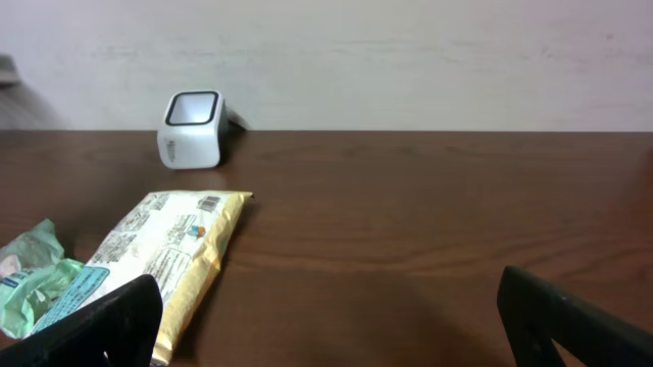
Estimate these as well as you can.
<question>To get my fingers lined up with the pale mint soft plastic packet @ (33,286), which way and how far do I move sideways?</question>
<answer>237 millimetres to the left</answer>
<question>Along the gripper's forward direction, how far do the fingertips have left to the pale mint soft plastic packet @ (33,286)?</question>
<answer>approximately 134 millimetres</answer>
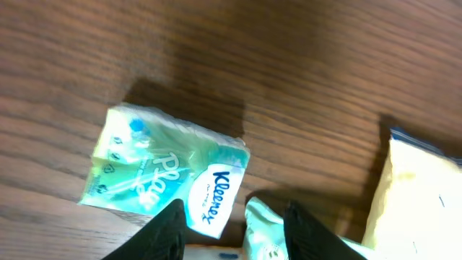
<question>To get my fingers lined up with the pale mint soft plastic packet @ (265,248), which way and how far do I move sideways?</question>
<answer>20 millimetres to the right</answer>
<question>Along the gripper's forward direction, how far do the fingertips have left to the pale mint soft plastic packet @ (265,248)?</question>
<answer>approximately 24 millimetres</answer>
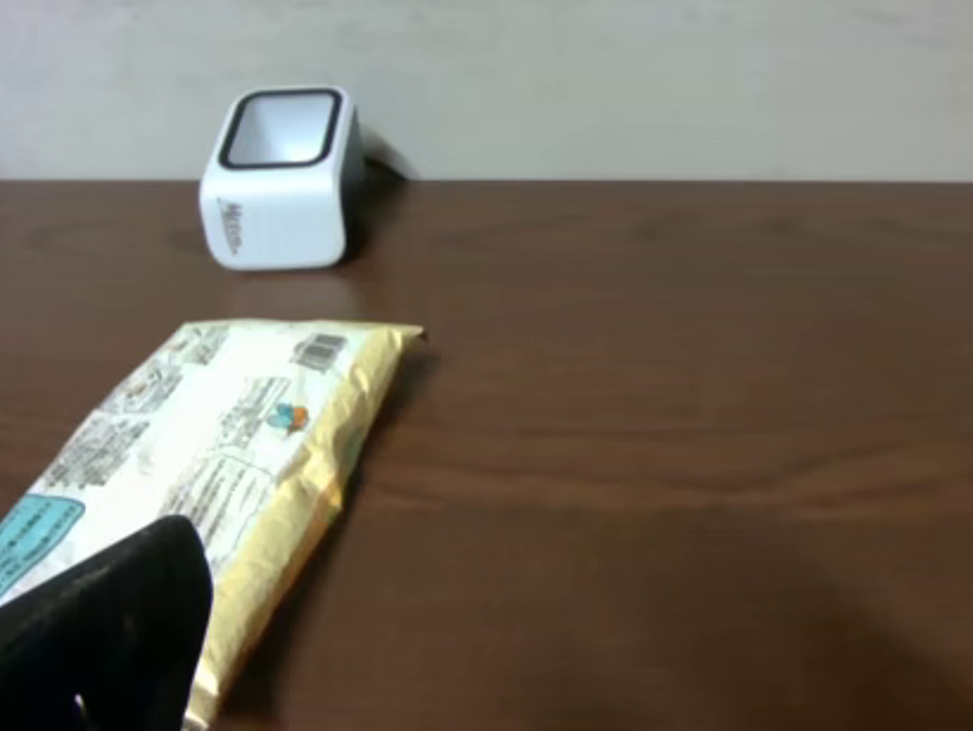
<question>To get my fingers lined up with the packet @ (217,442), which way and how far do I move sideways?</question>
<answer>146 millimetres to the left</answer>
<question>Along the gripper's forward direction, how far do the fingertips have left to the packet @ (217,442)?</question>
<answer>approximately 177 millimetres</answer>
